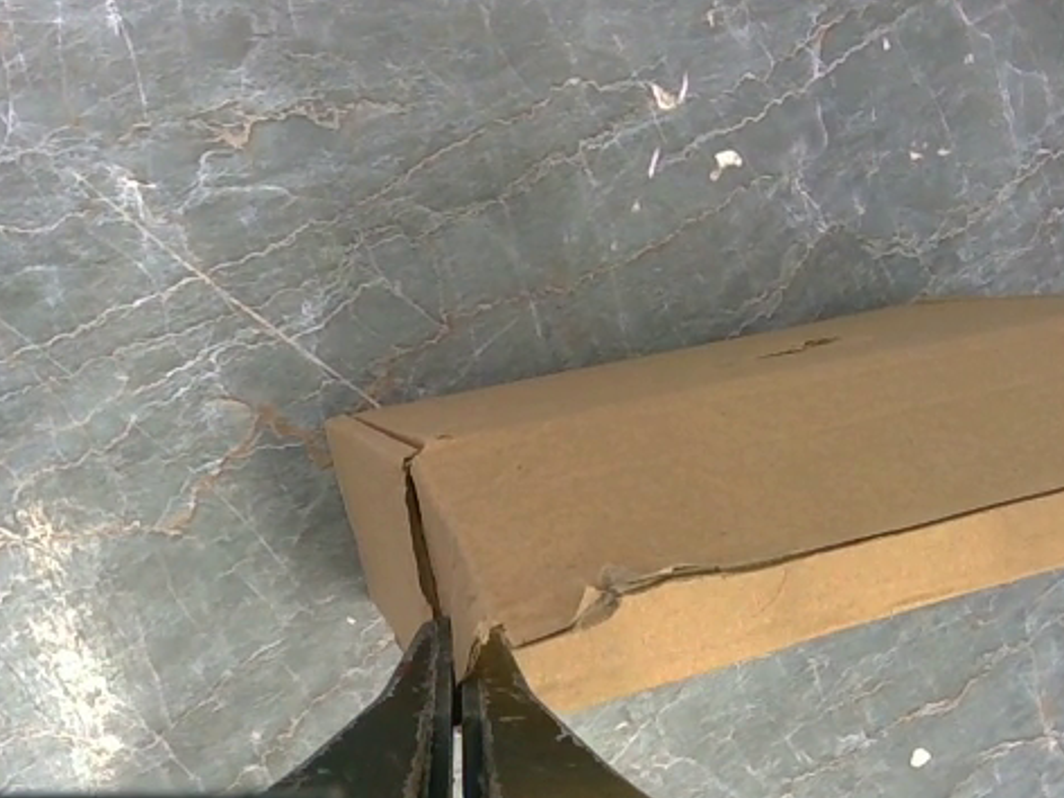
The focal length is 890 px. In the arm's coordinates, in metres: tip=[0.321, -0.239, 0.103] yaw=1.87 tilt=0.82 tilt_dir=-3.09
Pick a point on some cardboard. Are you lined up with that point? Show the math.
Cardboard: at (670, 517)
Where the gripper would land, going straight down: (379, 582)
Offset right in the picture ≈ 0.038 m
Offset up in the picture ≈ 0.022 m
Picture right, in the arm's axes = (cos(yaw), sin(yaw)) = (cos(1.87), sin(1.87)) = (-0.295, 0.956)
Picture up, in the arm's axes = (-sin(yaw), cos(yaw)) = (-0.956, -0.295)
Move = offset right × picture right + offset up × picture up = 0.038 × (-0.295, 0.956) + 0.022 × (-0.956, -0.295) = (-0.032, 0.030) m
New position = tip + move = (0.321, -0.239) + (-0.032, 0.030) = (0.289, -0.209) m
Distance to move = √((-0.032)² + 0.030²) = 0.044 m
Lined up (within 0.02 m)? 0.044 ≥ 0.02, so no
